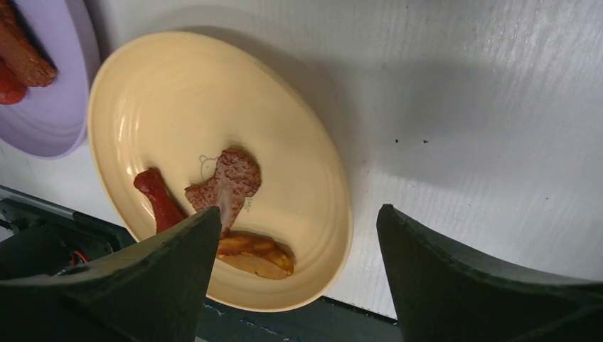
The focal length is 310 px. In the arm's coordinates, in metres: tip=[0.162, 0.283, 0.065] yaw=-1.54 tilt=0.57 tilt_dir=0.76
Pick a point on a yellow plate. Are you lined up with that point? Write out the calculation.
Yellow plate: at (189, 99)
Where the gripper would land: (325, 177)
Error right in the picture ≈ -0.094 m
Error up in the picture ≈ 0.037 m
Picture right, in the arm's axes = (cos(yaw), sin(yaw)) = (cos(-1.54), sin(-1.54)) = (0.031, -1.000)
Picture up, in the arm's axes = (-sin(yaw), cos(yaw)) = (1.000, 0.031)
Move = error right · picture right + error up · picture up = -0.094 · (0.031, -1.000) + 0.037 · (1.000, 0.031) = (0.034, 0.095) m
New position = tip + move = (0.162, 0.283) + (0.034, 0.095) = (0.196, 0.378) m
Distance to move = √(0.034² + 0.095²) = 0.101 m
Lined up (within 0.02 m)? 0.101 ≥ 0.02, so no
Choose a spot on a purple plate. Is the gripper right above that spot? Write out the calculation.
Purple plate: at (43, 122)
Where the gripper would land: (325, 177)
Error right in the picture ≈ -0.265 m
Error up in the picture ≈ 0.001 m
Picture right, in the arm's axes = (cos(yaw), sin(yaw)) = (cos(-1.54), sin(-1.54)) = (0.031, -1.000)
Picture up, in the arm's axes = (-sin(yaw), cos(yaw)) = (1.000, 0.031)
Move = error right · picture right + error up · picture up = -0.265 · (0.031, -1.000) + 0.001 · (1.000, 0.031) = (-0.007, 0.265) m
New position = tip + move = (0.162, 0.283) + (-0.007, 0.265) = (0.155, 0.548) m
Distance to move = √((-0.007)² + 0.265²) = 0.265 m
Lined up (within 0.02 m)? 0.265 ≥ 0.02, so no
